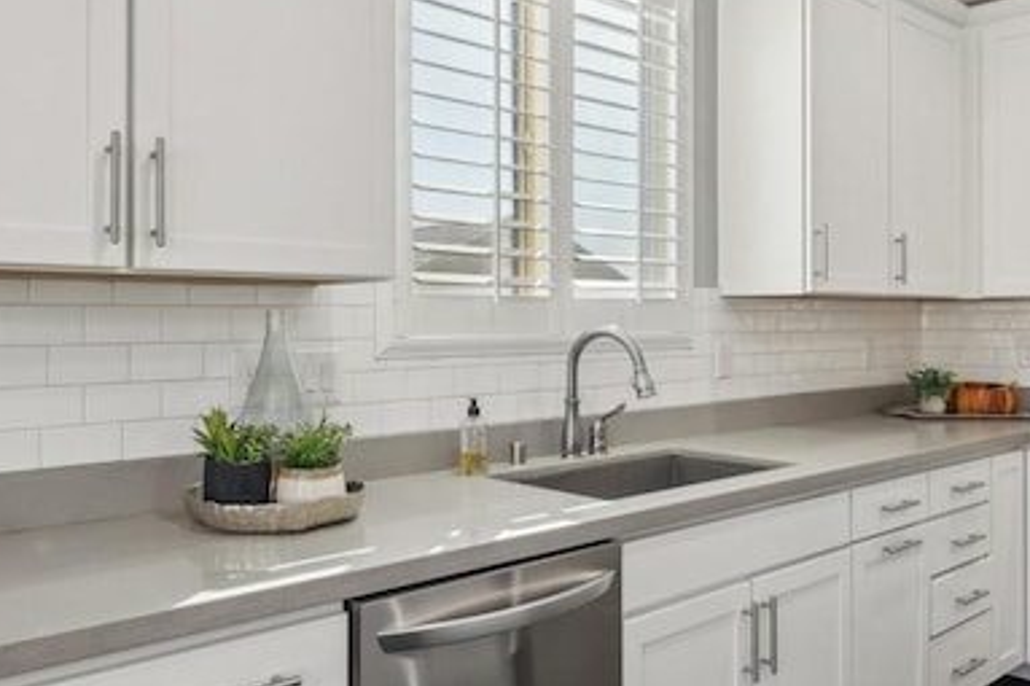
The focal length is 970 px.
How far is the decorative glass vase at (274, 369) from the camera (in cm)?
195.3
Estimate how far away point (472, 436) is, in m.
2.410
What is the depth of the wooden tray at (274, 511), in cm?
172.0
